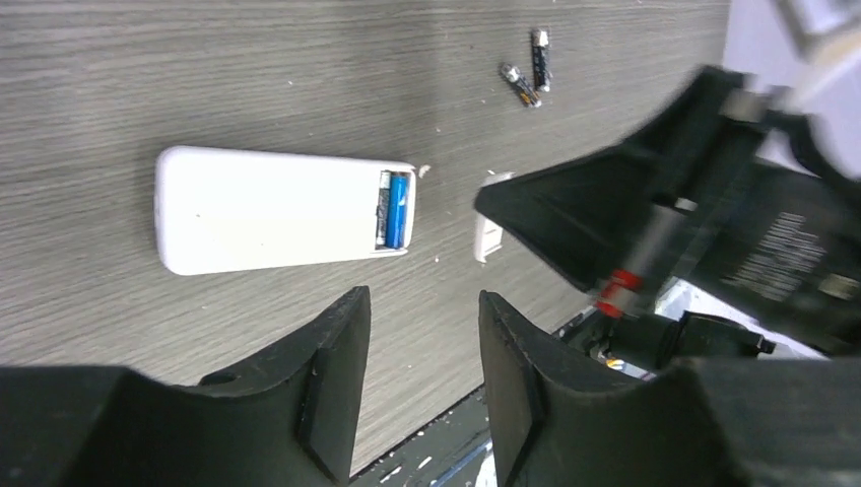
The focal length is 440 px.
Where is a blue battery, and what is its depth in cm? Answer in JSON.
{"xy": [396, 223], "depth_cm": 25.7}
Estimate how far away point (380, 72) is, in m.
0.243
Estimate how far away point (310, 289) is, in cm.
24.5
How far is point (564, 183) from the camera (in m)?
0.203
